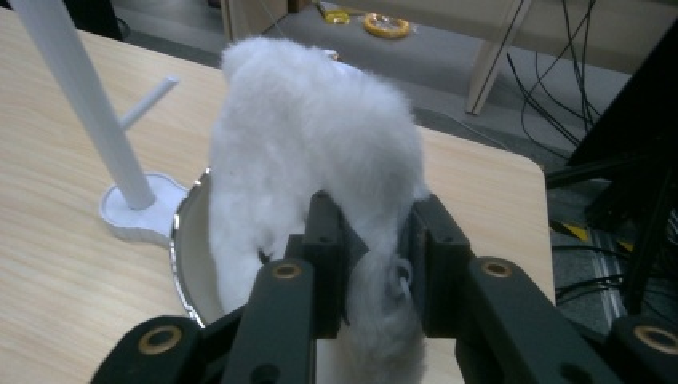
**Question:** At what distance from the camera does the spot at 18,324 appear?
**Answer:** Approximately 21.8 cm.

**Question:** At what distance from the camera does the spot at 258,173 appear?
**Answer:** Approximately 13.7 cm.

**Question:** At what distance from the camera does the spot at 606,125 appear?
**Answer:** Approximately 103.8 cm.

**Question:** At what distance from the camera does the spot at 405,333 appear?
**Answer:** Approximately 8.9 cm.

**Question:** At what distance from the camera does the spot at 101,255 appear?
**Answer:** Approximately 25.5 cm.

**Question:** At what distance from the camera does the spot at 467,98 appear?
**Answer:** Approximately 162.3 cm.

